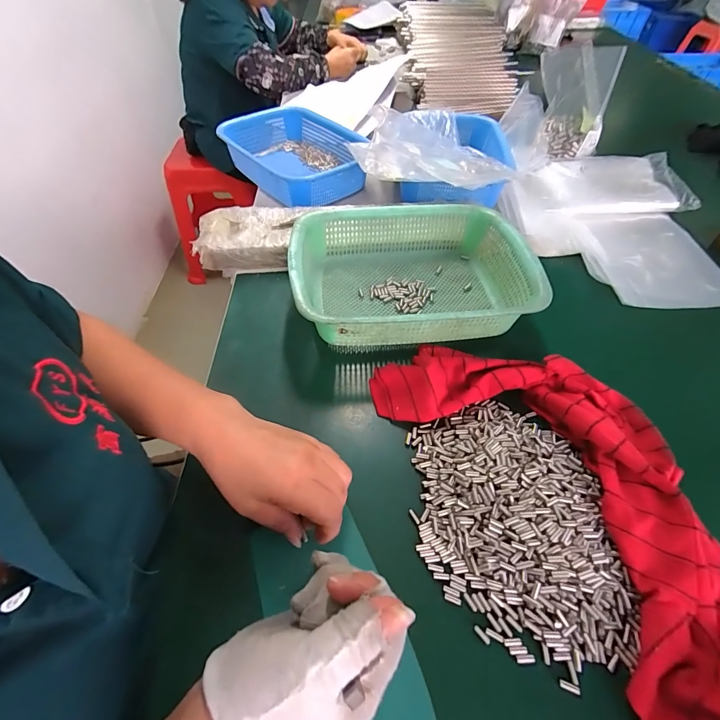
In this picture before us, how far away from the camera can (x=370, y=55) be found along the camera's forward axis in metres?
1.217

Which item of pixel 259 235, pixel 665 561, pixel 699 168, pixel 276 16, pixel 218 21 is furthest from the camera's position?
pixel 276 16

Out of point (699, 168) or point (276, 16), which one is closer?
point (699, 168)

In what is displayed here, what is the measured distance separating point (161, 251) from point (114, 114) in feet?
1.698

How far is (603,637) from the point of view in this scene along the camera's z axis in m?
0.291

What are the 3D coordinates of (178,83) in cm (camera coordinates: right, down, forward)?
(-64.3, -97.8, 128.2)

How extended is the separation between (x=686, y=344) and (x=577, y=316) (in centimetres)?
14.6

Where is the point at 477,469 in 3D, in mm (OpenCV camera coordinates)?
(111, 103, 359)

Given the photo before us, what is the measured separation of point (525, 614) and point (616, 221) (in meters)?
0.653

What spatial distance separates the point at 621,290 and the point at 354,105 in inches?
32.19

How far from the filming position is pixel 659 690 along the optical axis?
0.273 meters

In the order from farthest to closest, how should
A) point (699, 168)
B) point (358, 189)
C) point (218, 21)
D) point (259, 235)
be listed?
point (218, 21)
point (699, 168)
point (358, 189)
point (259, 235)

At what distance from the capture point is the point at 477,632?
0.971ft

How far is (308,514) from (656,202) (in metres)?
0.775

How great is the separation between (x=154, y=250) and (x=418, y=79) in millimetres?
1292

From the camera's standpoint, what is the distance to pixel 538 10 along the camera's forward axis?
46.01 inches

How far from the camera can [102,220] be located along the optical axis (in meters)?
1.566

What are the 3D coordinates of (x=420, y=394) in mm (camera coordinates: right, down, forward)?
(64, 36, 400)

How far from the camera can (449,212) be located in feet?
1.746

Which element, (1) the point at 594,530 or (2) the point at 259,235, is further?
(2) the point at 259,235

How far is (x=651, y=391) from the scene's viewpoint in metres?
0.625

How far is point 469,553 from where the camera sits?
32.5cm

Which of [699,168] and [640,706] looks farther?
[699,168]
